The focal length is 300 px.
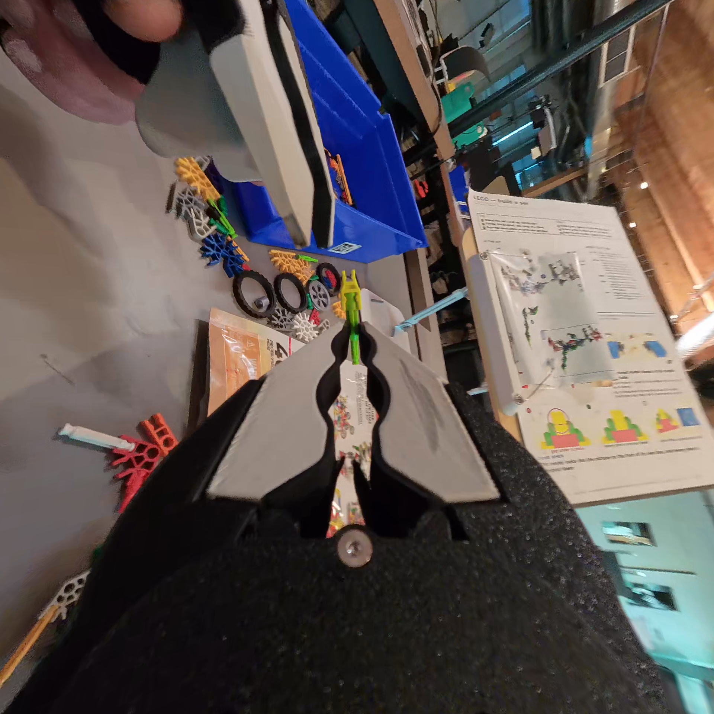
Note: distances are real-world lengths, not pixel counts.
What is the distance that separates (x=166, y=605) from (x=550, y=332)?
1.502 ft

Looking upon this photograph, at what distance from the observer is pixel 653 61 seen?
3905mm

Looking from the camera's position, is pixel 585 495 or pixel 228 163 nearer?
pixel 228 163

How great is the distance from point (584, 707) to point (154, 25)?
182 mm

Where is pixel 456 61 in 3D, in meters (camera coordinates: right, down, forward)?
(0.853, -2.544, 2.579)

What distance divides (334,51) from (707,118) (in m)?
6.09

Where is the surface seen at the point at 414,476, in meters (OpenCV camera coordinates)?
(0.013, 0.027, 0.068)

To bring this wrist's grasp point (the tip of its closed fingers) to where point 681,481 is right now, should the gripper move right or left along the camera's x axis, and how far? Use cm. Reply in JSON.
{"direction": "right", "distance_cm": 38.7}

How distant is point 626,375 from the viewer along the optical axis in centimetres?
39.9

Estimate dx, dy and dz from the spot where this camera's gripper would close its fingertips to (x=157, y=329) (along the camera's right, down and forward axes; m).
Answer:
(-0.135, -0.004, 0.050)

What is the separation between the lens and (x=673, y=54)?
3912 mm

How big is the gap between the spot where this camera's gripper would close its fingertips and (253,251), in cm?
19.6

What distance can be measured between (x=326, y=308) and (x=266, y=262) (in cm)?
9.0

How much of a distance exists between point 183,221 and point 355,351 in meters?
0.20

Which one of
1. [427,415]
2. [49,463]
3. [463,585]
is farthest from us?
[49,463]

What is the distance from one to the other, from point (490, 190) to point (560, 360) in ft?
7.30

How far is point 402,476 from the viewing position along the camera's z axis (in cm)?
6.8

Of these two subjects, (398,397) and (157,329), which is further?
(157,329)

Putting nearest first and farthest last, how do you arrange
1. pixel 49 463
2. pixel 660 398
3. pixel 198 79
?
pixel 198 79
pixel 49 463
pixel 660 398

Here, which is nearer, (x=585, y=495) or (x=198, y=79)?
(x=198, y=79)

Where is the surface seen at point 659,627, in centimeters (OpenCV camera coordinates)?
(474.3, 424.1, 469.6)

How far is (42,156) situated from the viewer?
0.17 metres

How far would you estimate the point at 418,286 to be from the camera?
727 mm

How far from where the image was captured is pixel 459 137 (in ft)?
9.05

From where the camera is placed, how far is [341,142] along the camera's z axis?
1.557ft

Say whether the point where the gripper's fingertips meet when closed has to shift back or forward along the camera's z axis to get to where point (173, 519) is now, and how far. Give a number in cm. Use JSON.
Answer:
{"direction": "back", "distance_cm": 9.3}

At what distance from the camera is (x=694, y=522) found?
4877 mm
